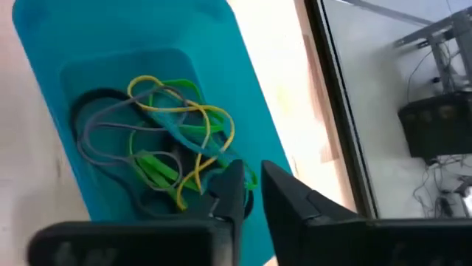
do i go right to grab the blue bin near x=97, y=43? Format: JSON
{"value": false}

Moving forward 6 cm along where it's aimed, does the hand stay short of the blue bin? Format: JSON
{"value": true}

Do the fingers need to come up or go down in the wrist cam's view to aim at the blue bin? Format: JSON
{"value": "up"}

